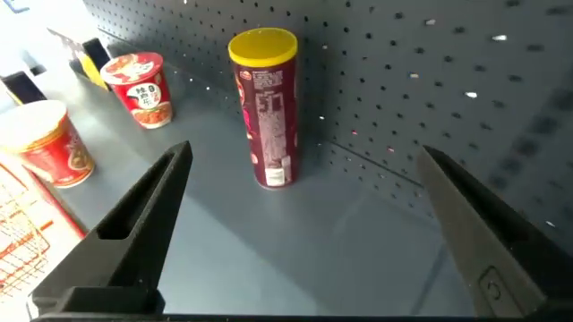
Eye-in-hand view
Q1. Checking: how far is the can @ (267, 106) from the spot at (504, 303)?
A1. 28.4 centimeters

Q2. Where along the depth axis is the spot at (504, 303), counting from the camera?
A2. 7.4 centimeters

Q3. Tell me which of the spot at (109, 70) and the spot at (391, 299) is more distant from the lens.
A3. the spot at (109, 70)

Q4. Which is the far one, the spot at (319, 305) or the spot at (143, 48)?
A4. the spot at (143, 48)

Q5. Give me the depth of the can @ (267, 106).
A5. 33.2 centimeters

